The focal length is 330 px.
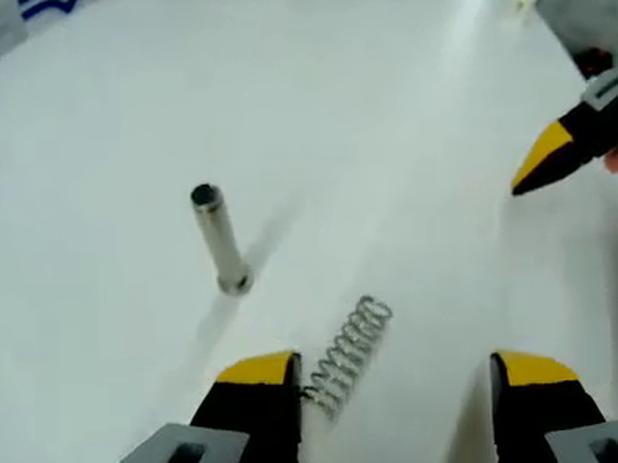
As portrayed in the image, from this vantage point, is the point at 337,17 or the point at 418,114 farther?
the point at 337,17

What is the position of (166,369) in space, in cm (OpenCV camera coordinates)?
(-6.4, 5.9, 12.5)

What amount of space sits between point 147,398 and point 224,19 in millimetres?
460

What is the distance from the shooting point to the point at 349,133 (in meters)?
0.22

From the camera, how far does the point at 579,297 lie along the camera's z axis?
0.14 m

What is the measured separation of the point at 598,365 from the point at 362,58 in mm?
335

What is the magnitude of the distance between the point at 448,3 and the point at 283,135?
0.63 meters

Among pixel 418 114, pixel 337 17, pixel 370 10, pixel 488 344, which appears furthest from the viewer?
pixel 370 10

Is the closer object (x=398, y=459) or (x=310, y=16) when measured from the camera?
(x=398, y=459)

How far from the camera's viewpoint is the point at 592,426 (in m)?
0.05

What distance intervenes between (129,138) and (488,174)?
0.867 feet

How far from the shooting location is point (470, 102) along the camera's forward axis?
262 mm

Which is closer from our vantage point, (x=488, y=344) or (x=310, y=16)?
(x=488, y=344)

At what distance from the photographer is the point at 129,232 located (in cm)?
16.8

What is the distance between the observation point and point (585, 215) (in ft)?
0.58

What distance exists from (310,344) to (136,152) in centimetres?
17.6

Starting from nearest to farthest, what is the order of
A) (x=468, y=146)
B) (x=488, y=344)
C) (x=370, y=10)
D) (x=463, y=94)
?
1. (x=488, y=344)
2. (x=468, y=146)
3. (x=463, y=94)
4. (x=370, y=10)

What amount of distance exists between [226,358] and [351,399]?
0.05 metres

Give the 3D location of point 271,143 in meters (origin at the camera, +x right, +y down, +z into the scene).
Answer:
(-0.026, -0.057, 0.215)

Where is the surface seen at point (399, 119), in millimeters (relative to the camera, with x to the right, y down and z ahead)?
(68, -86, 237)

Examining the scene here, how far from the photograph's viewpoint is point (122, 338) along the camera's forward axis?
0.433 feet

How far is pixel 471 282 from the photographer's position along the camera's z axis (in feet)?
0.49

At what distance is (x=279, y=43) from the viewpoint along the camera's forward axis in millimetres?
331
